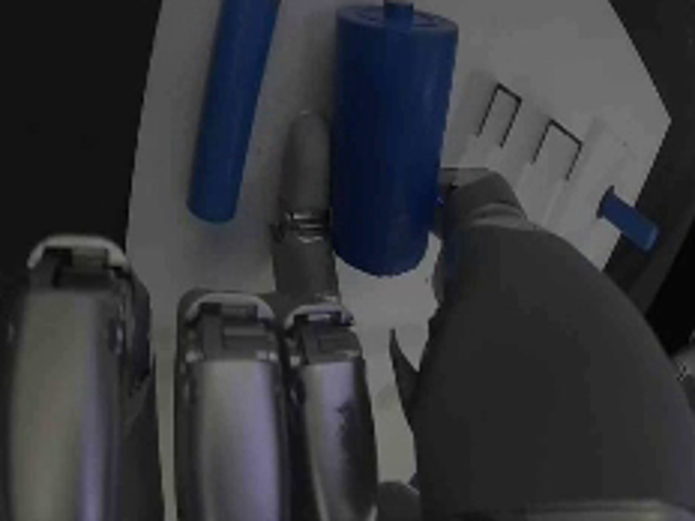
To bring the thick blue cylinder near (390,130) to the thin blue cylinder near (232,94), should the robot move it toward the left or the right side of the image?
left
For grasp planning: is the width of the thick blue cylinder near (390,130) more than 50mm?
no
